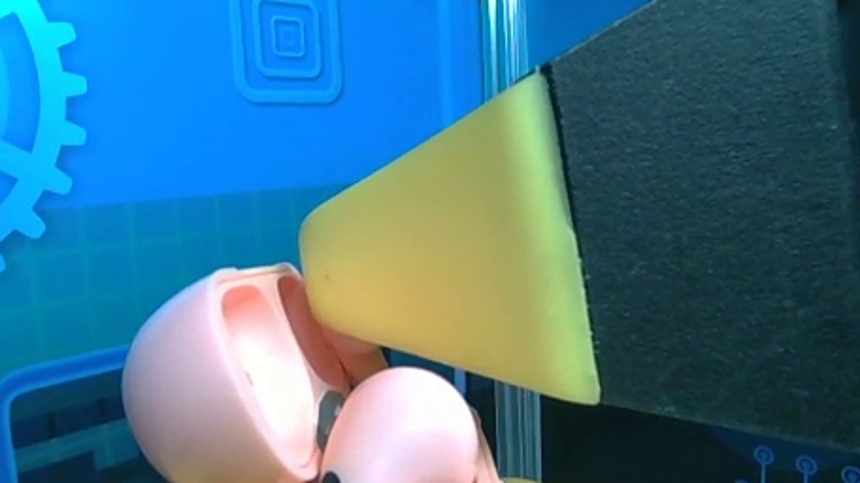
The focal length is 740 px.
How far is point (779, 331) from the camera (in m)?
0.074
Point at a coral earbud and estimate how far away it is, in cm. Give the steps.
Location: (398, 463)
Opposite edges: (325, 449), (478, 449)
Span in the image = 478 - 325 = 153 px
Actual span ~ 1.4 cm
Depth = focal length * actual span / span in the image = 740 * 1.4 / 153 = 6.8 cm
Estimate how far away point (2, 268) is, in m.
0.497
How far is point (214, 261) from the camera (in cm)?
60.9
